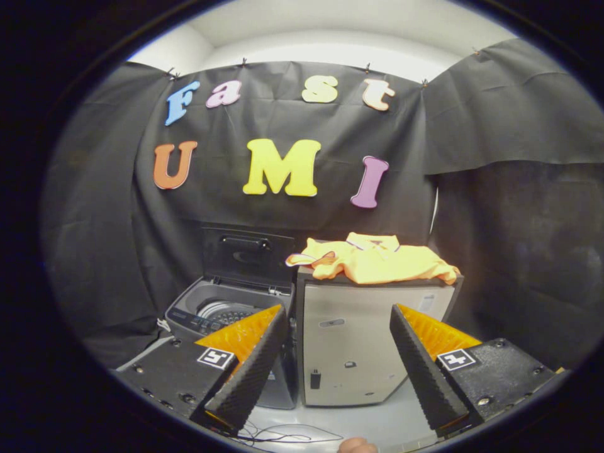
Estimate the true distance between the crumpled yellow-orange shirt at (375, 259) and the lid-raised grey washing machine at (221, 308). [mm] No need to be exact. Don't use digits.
Six hundred nine millimetres.

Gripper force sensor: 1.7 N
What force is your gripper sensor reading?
My gripper force sensor reads 1.7 N.

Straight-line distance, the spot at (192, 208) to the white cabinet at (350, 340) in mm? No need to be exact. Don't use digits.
One thousand thirty-two millimetres.

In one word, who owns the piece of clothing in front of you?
Unknown

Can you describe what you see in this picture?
Between my two gripper fingers, I see an orange garment on top of a light-fronted cabinet next to an open-lidded machine, with colorful letters reading "Fast UMI" on a black curtain behind them.

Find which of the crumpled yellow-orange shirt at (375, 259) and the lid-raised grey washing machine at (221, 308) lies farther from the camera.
The lid-raised grey washing machine.

